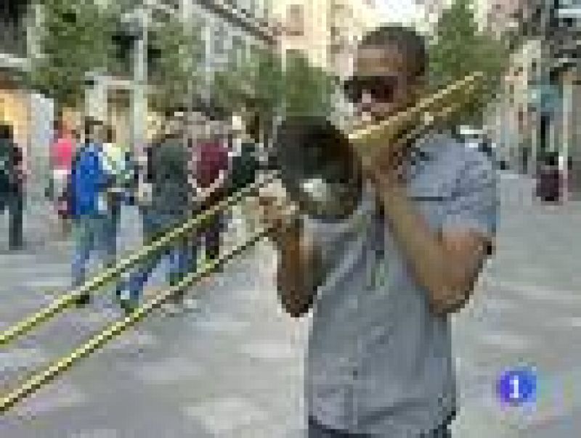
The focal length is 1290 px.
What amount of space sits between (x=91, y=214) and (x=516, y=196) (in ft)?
83.5

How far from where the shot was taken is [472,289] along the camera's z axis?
2611 mm

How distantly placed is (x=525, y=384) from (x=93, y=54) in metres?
23.7

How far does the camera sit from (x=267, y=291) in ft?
39.8

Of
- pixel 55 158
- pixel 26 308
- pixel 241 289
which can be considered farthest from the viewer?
pixel 55 158

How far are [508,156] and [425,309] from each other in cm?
7074

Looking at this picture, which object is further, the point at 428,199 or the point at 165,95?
the point at 165,95

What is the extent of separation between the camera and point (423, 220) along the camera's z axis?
250 cm

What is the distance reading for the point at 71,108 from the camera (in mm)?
27844

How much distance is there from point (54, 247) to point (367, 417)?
13551 mm

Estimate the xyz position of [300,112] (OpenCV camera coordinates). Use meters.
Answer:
(0.02, -0.22, 2.69)

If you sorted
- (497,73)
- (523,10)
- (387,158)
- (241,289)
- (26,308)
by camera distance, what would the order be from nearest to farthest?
1. (387,158)
2. (497,73)
3. (26,308)
4. (241,289)
5. (523,10)

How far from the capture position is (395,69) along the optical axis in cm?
257

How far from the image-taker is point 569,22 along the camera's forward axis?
3988 cm

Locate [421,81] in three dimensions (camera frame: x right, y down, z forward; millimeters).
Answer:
(267, -281, 2637)

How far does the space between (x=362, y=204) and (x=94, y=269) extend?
358 inches

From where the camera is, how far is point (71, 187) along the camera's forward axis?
1173 cm

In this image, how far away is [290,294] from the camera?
284cm

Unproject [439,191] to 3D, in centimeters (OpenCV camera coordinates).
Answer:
(30, -6, 262)

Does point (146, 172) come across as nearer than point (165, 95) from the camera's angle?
Yes

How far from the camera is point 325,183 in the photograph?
259 centimetres

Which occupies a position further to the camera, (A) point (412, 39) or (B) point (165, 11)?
(B) point (165, 11)

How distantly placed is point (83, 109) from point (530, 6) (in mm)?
29066
